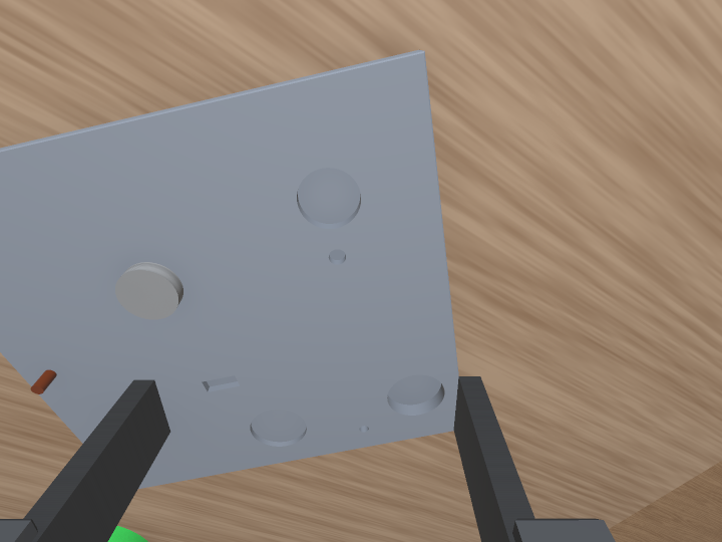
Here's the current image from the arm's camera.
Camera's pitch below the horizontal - 59°
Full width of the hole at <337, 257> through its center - 0.008 m
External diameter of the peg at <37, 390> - 0.006 m
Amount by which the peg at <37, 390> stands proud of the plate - 0.011 m
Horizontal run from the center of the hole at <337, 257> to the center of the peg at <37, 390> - 0.159 m
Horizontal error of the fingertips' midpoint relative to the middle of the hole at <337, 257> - 0.017 m
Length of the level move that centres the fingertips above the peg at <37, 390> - 0.144 m
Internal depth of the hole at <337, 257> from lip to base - 0.004 m
